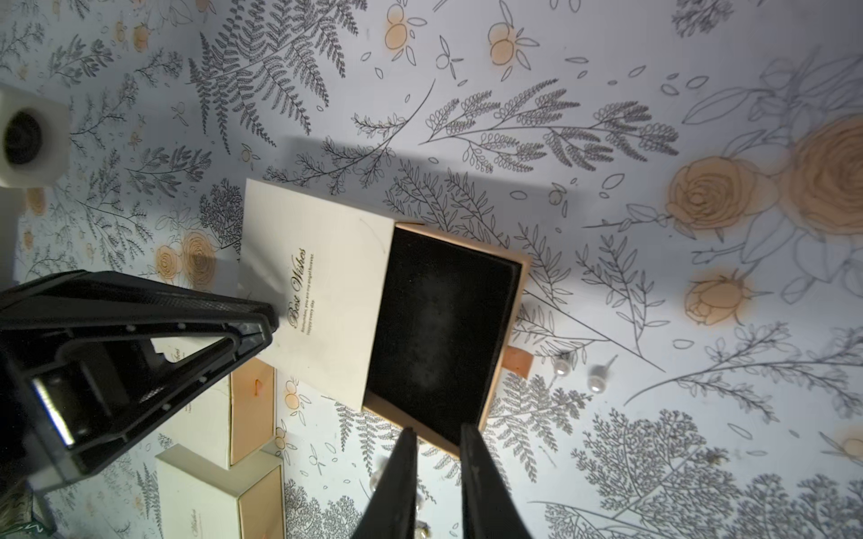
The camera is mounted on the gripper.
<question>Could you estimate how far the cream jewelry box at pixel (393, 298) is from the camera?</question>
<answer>About 14.5 centimeters.</answer>
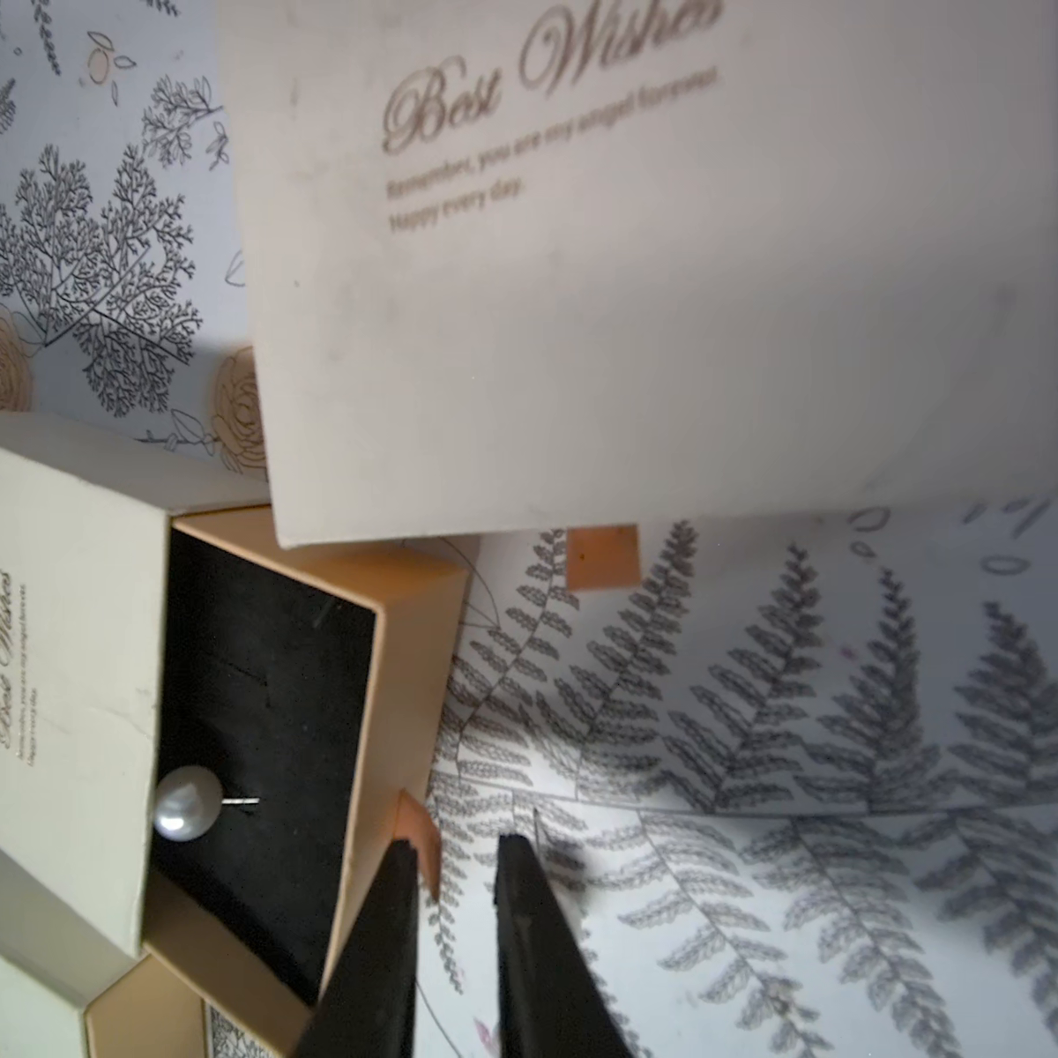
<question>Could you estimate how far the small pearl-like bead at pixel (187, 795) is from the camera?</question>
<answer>About 12.1 centimeters.</answer>
